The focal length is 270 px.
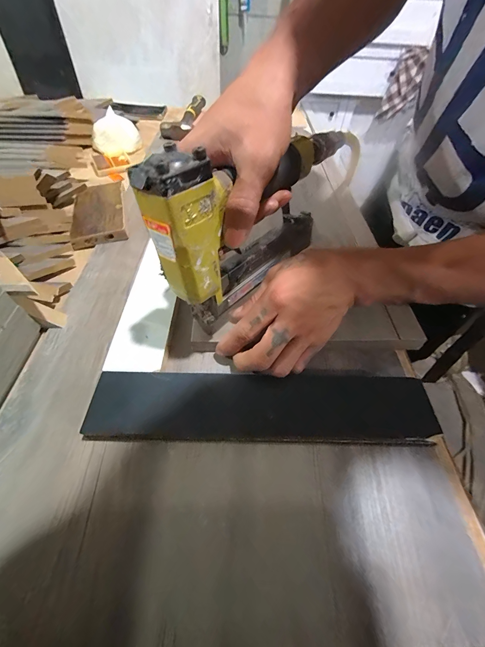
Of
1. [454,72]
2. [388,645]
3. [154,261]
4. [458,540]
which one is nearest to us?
[388,645]

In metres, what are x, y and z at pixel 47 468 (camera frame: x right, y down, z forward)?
(-0.153, 0.114, 0.212)

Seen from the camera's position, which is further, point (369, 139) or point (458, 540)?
point (369, 139)

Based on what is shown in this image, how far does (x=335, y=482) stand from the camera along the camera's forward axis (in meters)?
0.21

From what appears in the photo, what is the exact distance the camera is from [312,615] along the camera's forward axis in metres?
0.16

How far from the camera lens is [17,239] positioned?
35.2 centimetres

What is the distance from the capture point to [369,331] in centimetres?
27.5

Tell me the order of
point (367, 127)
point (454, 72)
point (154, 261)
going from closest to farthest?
point (454, 72)
point (154, 261)
point (367, 127)

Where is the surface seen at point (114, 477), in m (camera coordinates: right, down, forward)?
(-0.098, 0.117, 0.207)

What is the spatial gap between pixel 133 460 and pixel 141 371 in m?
0.07

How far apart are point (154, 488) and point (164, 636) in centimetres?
7.7

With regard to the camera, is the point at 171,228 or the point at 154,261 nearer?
the point at 171,228

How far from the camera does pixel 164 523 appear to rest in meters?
0.19

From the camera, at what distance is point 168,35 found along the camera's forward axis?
1.60 m

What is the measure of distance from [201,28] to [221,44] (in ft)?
0.43

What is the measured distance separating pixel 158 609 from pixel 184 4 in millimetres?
2408

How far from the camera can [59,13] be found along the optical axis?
1534 millimetres

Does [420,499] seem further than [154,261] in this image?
No

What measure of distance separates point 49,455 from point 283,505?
18.8 centimetres

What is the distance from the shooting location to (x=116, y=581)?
0.566 ft

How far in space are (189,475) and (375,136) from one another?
201.4cm

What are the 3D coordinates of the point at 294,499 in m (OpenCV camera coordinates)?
(0.038, 0.129, 0.200)

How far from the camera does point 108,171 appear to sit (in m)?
0.51
